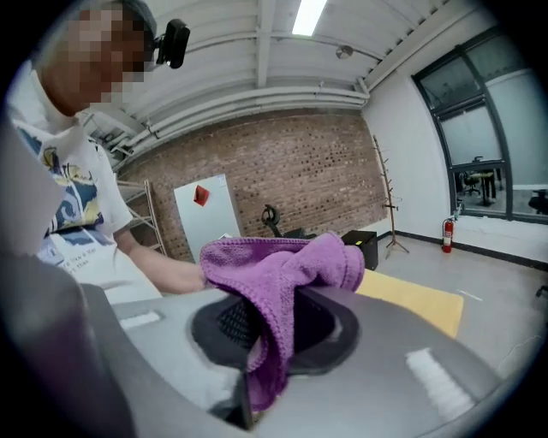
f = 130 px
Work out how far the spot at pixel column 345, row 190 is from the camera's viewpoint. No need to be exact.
1.9 m
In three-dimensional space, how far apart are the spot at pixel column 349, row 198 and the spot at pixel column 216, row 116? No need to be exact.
2.3 m
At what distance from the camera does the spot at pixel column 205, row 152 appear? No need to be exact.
1.6 m
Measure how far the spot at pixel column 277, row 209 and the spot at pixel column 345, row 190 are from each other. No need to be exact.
1.1 m
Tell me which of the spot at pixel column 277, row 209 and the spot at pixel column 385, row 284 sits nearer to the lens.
the spot at pixel column 385, row 284
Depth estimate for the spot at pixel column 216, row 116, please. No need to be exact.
1.4 m
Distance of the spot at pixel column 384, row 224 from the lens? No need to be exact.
2.0 m
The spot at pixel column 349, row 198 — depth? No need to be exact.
1.9 m
